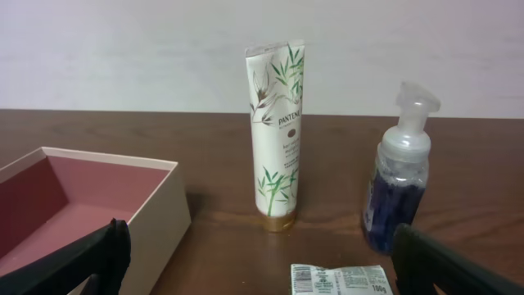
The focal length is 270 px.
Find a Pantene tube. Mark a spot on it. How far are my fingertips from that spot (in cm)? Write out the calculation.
Where the fingertips would meet: pixel (259, 244), depth ~ 9.5 cm
Pantene tube: pixel (276, 139), depth ~ 25.5 cm
Ahead = object depth - fingertip depth = 25.5 - 9.5 = 16.0 cm
Right of the fingertips ~ 1.6 cm
Down from the fingertips ~ -4.1 cm
Distance = sqrt(ahead**2 + right**2 + down**2) = sqrt(16.0**2 + 1.6**2 + (-4.1)**2) = 16.6 cm
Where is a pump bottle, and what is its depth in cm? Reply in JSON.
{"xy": [399, 184], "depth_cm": 24.2}
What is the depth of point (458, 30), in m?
0.49
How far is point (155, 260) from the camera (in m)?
0.26
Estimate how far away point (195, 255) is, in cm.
29.1
